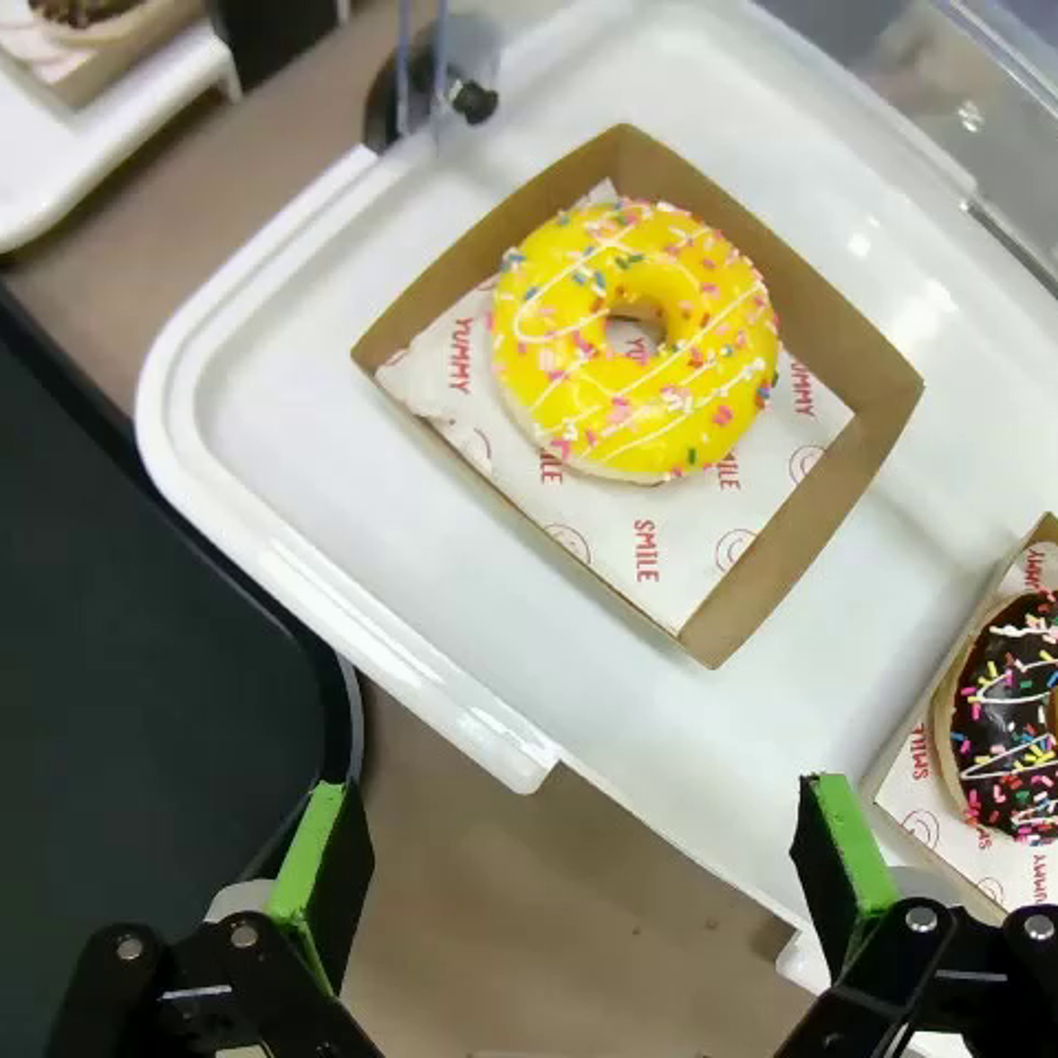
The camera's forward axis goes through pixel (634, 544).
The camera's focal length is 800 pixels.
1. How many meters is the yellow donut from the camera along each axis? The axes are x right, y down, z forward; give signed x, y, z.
(0.007, -0.038, 0.233)
